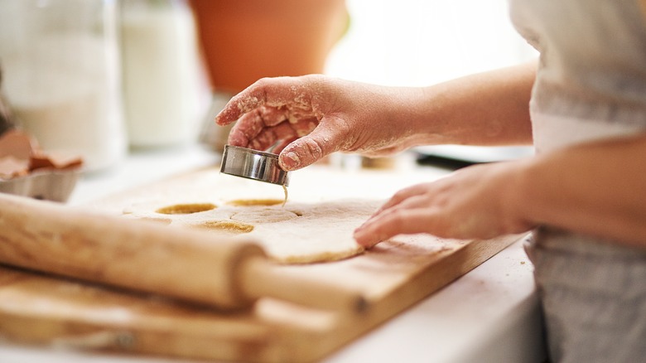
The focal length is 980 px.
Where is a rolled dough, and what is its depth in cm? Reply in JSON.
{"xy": [277, 226], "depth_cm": 81.7}
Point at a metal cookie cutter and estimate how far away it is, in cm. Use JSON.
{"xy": [253, 165], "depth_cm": 85.4}
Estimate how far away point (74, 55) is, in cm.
109.2
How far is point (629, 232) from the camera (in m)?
0.651
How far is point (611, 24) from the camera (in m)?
0.656
